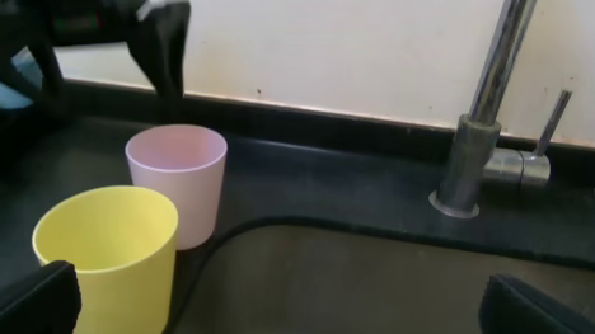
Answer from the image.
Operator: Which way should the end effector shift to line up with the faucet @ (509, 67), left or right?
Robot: Right
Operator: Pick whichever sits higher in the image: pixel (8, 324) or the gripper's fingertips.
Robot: The gripper's fingertips
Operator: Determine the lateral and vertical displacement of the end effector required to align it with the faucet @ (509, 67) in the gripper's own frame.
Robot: Right by 18.2 centimeters and down by 3.1 centimeters
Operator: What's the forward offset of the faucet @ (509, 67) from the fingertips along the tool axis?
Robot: 26.5 centimeters
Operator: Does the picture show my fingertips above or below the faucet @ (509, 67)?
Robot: Below
